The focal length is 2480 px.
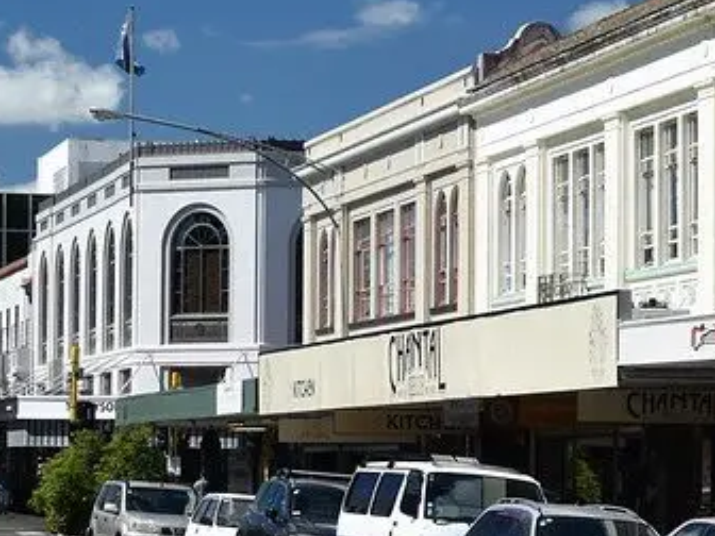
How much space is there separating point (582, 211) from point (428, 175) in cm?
707

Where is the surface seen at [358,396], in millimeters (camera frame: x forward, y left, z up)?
(43368, -19, -2255)

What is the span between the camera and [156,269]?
7054 cm

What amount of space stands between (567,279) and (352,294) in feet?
40.1

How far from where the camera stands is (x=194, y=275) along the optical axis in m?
70.6

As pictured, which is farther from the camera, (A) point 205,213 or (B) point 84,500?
(A) point 205,213

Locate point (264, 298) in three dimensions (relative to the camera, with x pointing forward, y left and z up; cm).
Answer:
(6973, 260, -87)

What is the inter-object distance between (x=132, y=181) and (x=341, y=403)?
27610 millimetres

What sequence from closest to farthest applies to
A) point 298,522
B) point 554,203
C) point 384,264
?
point 298,522 → point 554,203 → point 384,264

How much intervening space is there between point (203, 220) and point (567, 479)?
31410 millimetres

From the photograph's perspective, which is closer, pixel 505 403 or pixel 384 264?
pixel 505 403

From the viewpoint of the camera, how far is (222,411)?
52.0 m

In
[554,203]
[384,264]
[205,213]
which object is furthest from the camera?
[205,213]

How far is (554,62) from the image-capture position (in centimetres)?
3991

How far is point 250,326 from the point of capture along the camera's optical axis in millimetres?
69736

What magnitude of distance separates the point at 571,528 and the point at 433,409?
18074 mm

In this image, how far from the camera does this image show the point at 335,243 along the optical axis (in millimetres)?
52080

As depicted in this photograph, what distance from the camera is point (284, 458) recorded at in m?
58.3

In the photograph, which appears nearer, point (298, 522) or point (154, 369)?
point (298, 522)

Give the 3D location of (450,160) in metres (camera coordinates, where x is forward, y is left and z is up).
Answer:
(45.24, -1.69, 1.96)

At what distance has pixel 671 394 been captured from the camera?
32710mm

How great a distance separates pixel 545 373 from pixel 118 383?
4012cm

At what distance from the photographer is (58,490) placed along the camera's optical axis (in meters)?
51.7
